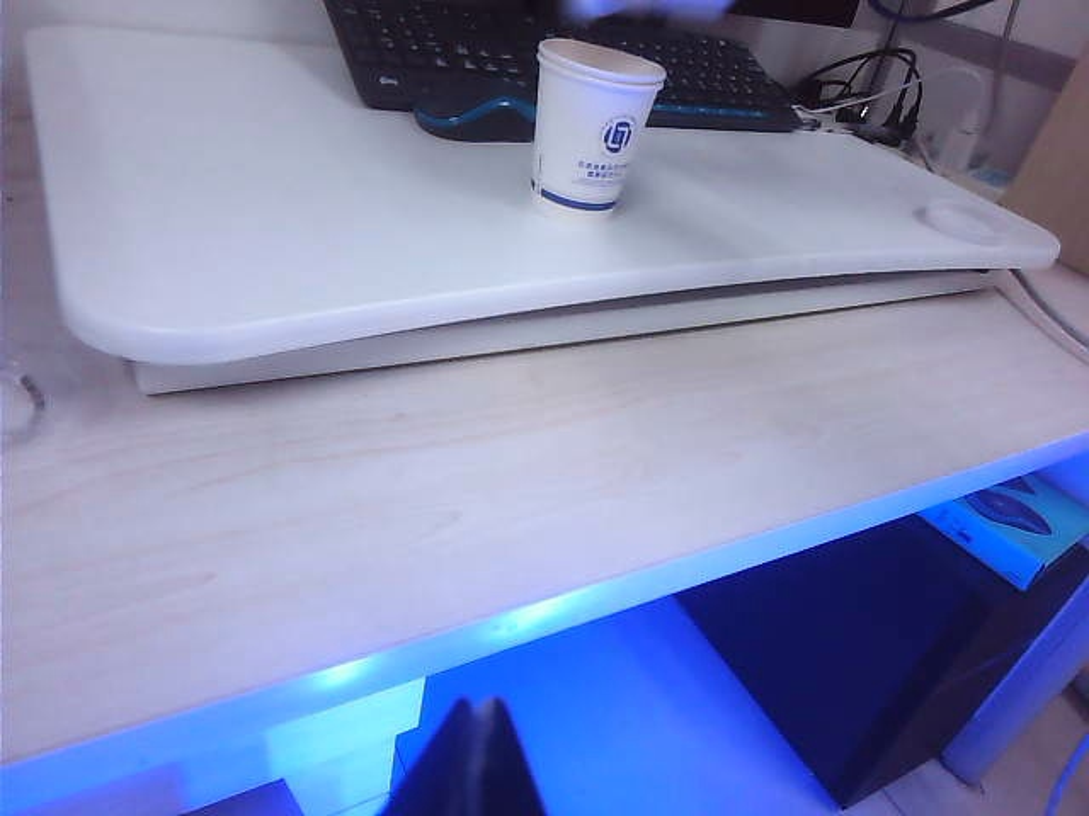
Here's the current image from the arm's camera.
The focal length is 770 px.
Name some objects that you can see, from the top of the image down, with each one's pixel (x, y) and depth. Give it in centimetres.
black keyboard: [395, 51], 59.3 cm
black cable: [906, 55], 105.1 cm
white paper cup: [594, 102], 43.0 cm
black computer mouse: [480, 111], 55.9 cm
white desktop riser: [211, 201], 39.3 cm
white desktop riser: [661, 313], 49.0 cm
blue box: [1018, 527], 81.6 cm

